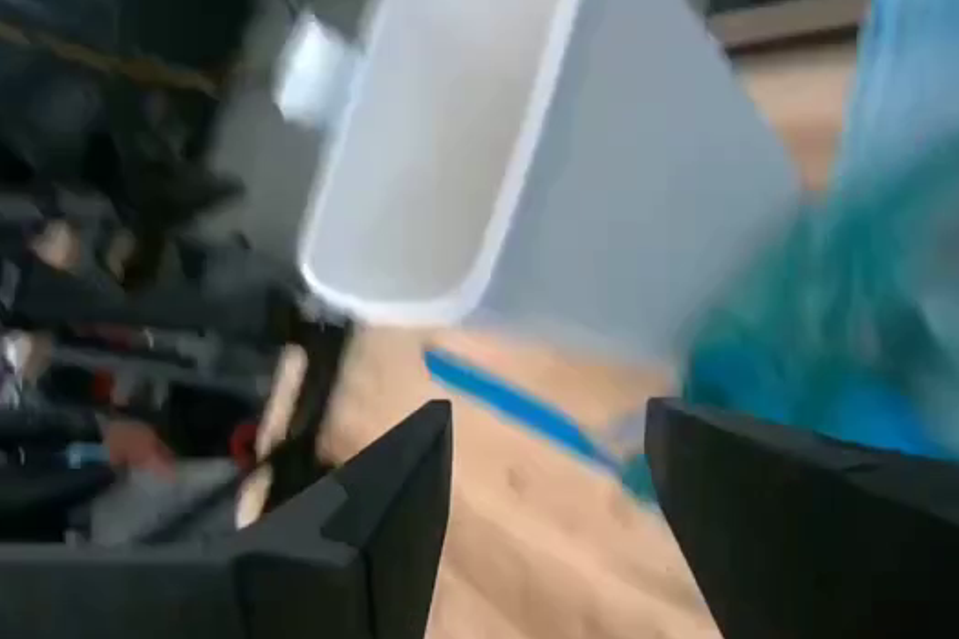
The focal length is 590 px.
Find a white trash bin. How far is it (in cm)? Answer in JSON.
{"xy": [557, 184], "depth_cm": 25.1}
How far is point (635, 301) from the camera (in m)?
0.31
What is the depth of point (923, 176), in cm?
33.7
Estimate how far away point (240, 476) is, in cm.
79.9
